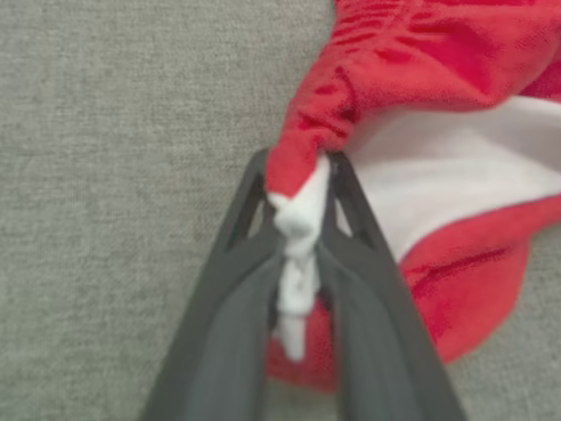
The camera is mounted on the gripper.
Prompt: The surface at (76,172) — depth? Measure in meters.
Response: 0.132

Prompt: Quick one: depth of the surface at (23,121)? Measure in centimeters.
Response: 13.7

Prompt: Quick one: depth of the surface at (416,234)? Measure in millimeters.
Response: 124

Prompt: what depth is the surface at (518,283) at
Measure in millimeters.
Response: 132

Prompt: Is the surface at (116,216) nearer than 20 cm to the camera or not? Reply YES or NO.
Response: YES

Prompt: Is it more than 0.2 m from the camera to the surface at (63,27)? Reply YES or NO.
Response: NO

